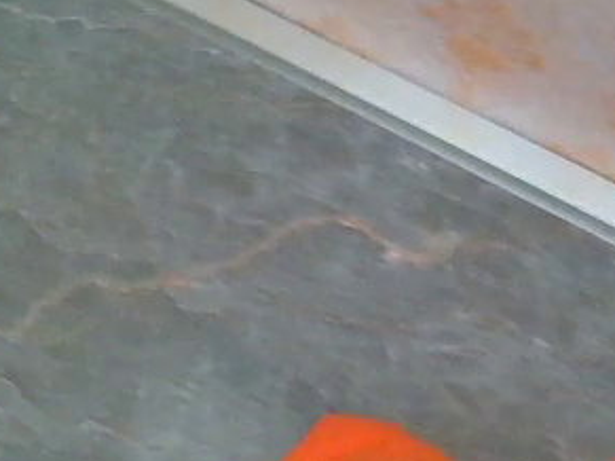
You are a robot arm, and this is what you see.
Looking through the camera, pixel 81,121 is about 39.2 centimeters away.
A straight line from pixel 100,227 to pixel 358,220 would be 11.3 centimeters long.
Pixel 432,297 lies at roughly 35.5 centimeters from the camera.
